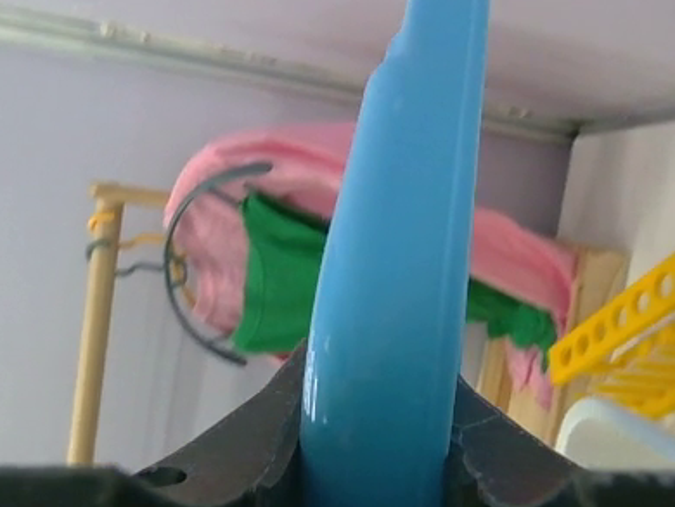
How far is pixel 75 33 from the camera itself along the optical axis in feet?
2.745

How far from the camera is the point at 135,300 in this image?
88.4 cm

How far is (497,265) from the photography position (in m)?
0.722

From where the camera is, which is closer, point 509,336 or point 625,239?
point 625,239

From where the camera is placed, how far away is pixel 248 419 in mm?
95

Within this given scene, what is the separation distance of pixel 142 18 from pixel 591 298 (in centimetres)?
58.6

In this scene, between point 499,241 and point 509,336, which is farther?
point 509,336

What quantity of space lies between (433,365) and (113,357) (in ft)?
2.856

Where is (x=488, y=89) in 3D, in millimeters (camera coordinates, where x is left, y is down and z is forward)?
(-183, -198, 809)

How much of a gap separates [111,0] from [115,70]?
0.139m

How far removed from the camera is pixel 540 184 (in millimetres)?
927

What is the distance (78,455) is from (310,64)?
1.762ft

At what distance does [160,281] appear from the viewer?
88.2 centimetres

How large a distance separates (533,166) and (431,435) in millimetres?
892

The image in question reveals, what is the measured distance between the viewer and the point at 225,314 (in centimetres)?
84.5

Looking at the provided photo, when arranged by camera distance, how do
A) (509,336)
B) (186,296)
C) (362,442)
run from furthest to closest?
(509,336) > (186,296) > (362,442)

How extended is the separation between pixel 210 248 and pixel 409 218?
67.5 centimetres

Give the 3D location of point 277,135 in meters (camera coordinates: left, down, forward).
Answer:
(0.052, -0.104, 0.607)

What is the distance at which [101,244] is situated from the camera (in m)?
0.744

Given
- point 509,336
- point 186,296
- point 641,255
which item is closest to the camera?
point 641,255

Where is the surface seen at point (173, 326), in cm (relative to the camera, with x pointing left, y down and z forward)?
(21.3, 9.6, 89.7)

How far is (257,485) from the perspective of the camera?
69 mm

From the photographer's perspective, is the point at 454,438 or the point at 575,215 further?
the point at 575,215
